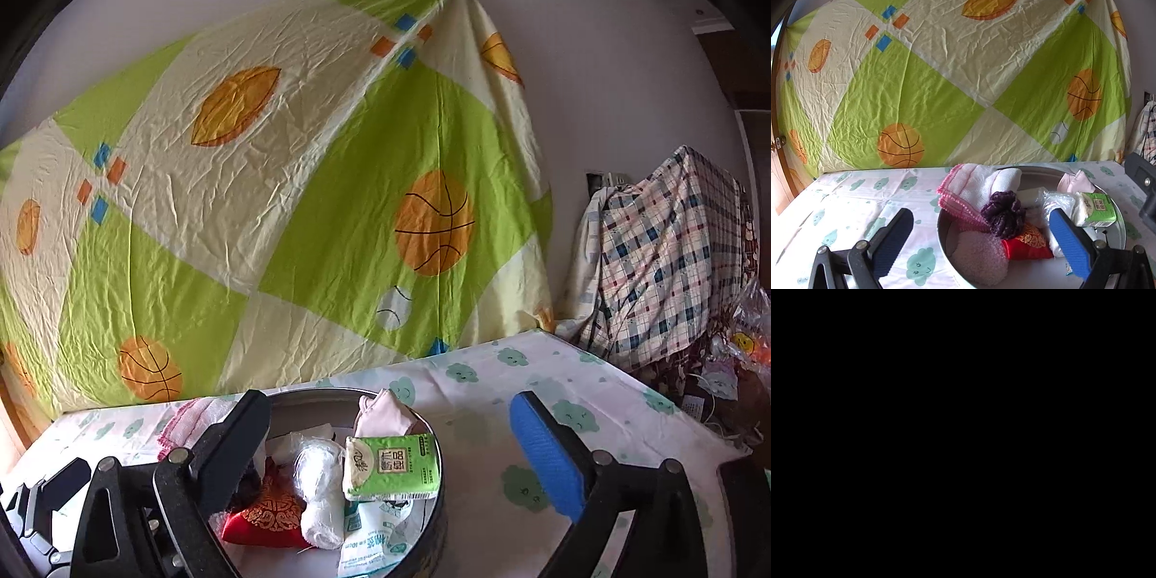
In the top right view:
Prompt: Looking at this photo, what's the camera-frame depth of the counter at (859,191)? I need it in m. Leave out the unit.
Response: 0.363

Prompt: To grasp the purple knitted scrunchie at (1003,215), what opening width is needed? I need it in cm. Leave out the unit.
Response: 4.8

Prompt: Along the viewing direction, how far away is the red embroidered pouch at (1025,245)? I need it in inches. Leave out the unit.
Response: 6.9

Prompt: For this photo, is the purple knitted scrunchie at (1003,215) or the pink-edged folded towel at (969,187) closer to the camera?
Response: purple knitted scrunchie

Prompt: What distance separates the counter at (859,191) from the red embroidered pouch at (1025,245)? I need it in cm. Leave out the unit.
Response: 43.5

